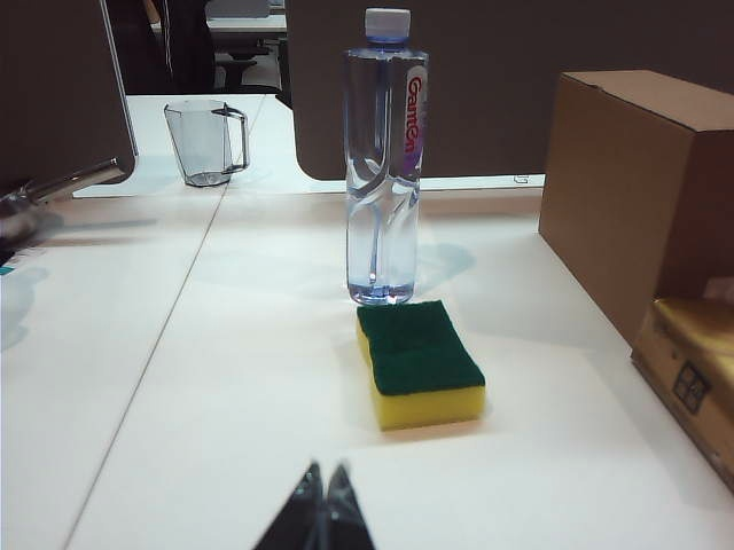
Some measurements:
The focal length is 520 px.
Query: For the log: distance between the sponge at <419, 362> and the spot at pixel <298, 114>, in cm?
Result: Around 41.9 cm
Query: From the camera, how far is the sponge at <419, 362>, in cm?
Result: Around 34.6 cm
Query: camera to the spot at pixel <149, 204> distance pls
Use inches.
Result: Around 26.4 in
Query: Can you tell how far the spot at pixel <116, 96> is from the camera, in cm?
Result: Around 60.0 cm
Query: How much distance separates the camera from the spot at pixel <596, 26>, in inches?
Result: Around 24.8 in
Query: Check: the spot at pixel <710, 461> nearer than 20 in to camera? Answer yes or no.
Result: Yes
